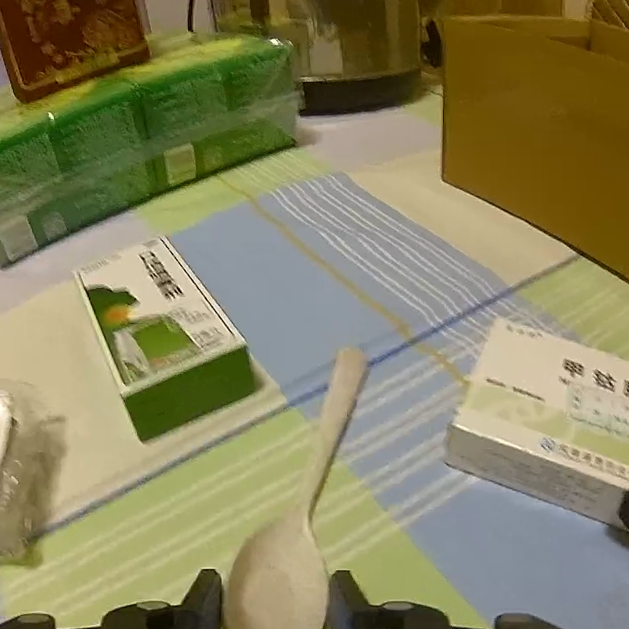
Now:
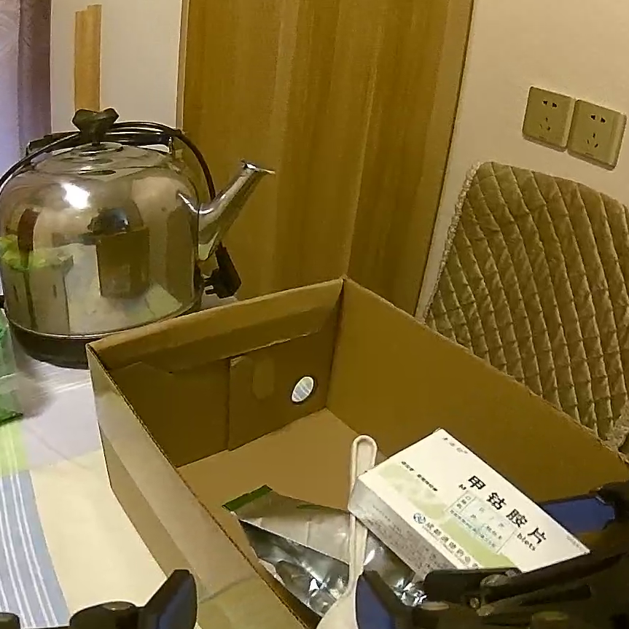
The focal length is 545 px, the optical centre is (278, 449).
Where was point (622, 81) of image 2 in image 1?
out of view
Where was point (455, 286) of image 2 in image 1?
hidden
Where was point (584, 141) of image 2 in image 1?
out of view
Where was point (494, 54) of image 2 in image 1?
out of view
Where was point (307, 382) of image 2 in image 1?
hidden
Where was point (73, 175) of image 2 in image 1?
out of view
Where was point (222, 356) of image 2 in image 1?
hidden
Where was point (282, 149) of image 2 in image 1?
out of view
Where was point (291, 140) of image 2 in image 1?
out of view
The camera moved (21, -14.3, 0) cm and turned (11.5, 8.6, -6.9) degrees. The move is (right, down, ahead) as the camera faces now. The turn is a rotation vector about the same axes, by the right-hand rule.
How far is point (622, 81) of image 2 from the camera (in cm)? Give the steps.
Match in image 1: out of view, so can't triangulate
Depth by eye ~ 51.2 cm
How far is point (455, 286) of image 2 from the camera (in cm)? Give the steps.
Match in image 1: hidden, so can't triangulate
Depth by eye ~ 83.6 cm
